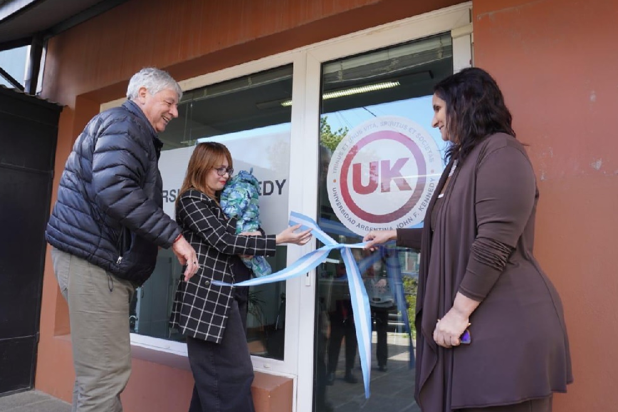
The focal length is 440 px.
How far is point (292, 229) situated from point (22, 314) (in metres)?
2.97

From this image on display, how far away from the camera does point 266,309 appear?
2925mm

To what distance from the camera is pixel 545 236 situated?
6.04 ft

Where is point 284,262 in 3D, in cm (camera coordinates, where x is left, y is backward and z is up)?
(16, -289, -37)

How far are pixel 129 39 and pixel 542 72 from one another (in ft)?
11.0

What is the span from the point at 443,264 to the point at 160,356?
247 cm

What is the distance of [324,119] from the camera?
113 inches

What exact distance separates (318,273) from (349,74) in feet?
4.31

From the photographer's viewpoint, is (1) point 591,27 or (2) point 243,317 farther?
(2) point 243,317

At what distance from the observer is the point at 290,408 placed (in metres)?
2.64

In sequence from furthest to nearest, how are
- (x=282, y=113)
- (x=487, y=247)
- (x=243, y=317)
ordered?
(x=282, y=113), (x=243, y=317), (x=487, y=247)

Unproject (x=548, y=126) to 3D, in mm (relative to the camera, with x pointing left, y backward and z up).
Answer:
(-1033, -1876, 345)

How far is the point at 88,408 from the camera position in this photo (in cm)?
183

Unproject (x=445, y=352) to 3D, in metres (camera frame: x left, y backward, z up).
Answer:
(-0.44, -1.39, -0.47)

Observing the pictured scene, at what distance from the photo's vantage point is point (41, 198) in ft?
13.0

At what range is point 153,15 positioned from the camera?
3.70 metres

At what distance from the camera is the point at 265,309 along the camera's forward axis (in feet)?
9.61

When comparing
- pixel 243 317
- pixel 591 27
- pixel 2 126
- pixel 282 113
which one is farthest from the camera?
pixel 2 126

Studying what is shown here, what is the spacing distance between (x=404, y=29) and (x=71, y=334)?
2.39m

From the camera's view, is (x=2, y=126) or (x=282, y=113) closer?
(x=282, y=113)

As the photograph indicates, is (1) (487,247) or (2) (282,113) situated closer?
(1) (487,247)

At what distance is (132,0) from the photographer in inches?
153

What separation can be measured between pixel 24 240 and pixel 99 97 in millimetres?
1453
